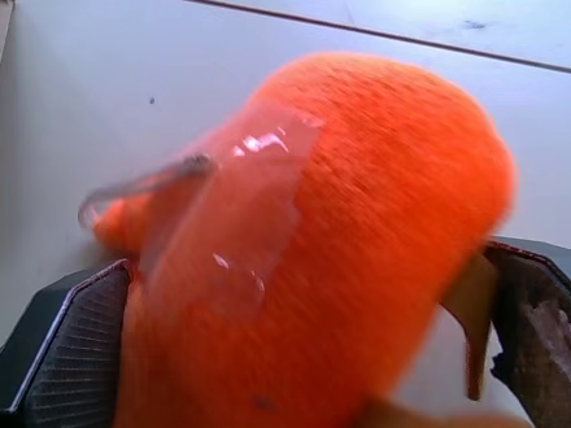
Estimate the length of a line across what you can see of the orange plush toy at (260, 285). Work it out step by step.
Physical size ≈ 6.5 cm
Edges: (130, 295), (491, 269)
Apparent size = sqrt((491 - 130)^2 + (295 - 269)^2) = 362 px
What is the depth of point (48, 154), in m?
0.143
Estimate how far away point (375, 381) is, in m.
0.080
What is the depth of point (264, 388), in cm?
8.0
